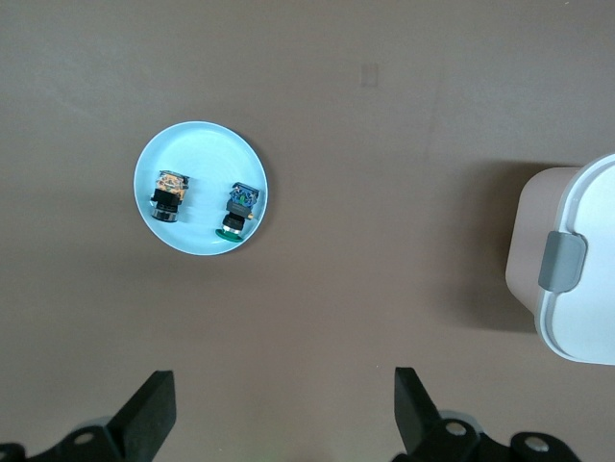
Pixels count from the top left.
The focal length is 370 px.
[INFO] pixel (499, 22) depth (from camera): 0.476 meters.
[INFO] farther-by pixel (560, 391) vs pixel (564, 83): 0.104 meters.
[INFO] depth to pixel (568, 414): 0.605 meters.
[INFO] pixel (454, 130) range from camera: 0.507 meters.
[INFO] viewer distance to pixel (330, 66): 0.490 meters.
